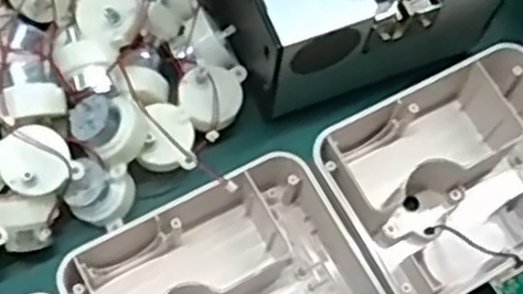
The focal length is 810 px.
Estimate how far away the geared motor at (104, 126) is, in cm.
38.6
